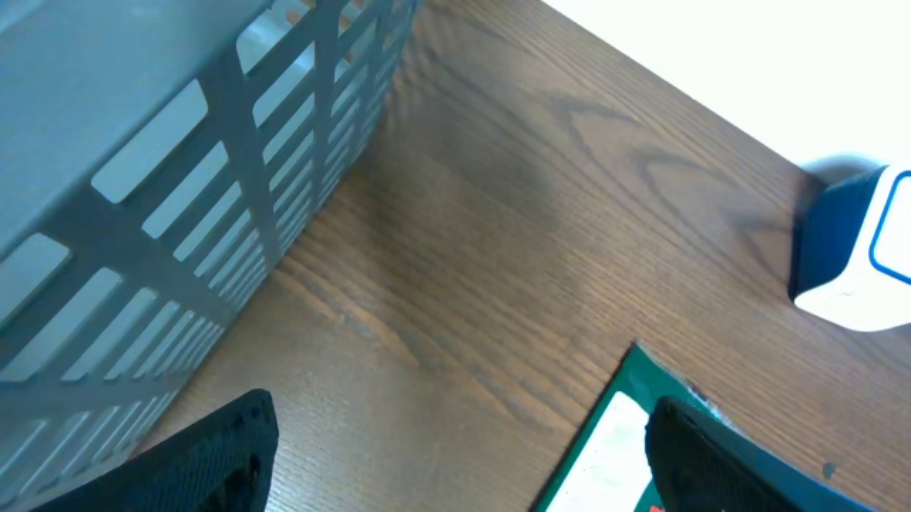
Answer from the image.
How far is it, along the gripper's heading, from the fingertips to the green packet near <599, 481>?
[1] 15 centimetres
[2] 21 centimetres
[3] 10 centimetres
[1] 15 centimetres
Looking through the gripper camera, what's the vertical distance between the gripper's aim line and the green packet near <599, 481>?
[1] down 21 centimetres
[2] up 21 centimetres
[1] down 21 centimetres
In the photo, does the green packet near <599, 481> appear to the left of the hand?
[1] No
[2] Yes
[1] No
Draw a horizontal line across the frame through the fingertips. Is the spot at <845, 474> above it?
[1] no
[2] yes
[1] no
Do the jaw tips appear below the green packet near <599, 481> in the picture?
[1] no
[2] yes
[1] no
